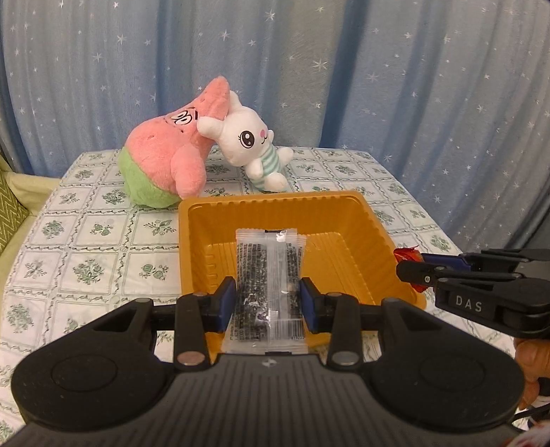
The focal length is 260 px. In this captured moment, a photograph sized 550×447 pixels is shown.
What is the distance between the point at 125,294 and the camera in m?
0.29

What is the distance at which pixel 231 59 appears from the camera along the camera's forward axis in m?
0.58

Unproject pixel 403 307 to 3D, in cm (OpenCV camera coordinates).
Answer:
(4.8, 3.1, 8.6)

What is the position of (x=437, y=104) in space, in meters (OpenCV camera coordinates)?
(0.506, -0.365, 0.641)

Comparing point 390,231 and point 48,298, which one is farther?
point 390,231

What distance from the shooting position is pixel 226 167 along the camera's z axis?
53.5 centimetres

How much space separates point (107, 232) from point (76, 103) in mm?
621

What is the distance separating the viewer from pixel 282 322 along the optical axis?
0.448 ft

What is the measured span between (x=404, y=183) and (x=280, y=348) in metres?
0.86

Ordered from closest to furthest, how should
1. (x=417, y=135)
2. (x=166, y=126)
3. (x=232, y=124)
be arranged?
(x=166, y=126) < (x=232, y=124) < (x=417, y=135)

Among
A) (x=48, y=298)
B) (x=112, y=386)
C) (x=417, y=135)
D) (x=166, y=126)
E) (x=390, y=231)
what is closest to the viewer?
(x=112, y=386)

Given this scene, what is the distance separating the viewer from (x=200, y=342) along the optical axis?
0.07 metres

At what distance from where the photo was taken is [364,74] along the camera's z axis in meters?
0.61

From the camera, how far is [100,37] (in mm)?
482

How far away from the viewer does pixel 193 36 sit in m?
0.53

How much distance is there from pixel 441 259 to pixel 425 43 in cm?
71.8

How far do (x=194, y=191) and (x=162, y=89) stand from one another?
53.0cm

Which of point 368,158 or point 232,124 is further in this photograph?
point 368,158

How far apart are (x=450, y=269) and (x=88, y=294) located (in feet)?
1.28

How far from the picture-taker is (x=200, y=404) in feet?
0.15

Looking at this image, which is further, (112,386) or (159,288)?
(159,288)

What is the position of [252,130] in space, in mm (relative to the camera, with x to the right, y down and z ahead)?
(-37, -154, 415)

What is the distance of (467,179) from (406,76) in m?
0.43
